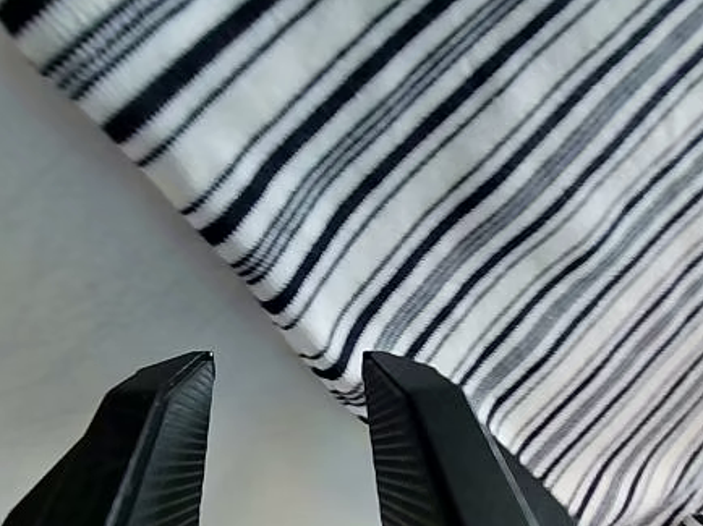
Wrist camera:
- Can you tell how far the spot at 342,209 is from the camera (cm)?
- 10.8 cm
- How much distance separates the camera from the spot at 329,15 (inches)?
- 3.9 in
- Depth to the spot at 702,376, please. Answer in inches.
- 7.2 in
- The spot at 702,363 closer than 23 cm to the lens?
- yes
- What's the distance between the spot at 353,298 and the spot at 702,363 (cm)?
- 14.0 cm
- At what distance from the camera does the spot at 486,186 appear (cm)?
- 12.5 cm
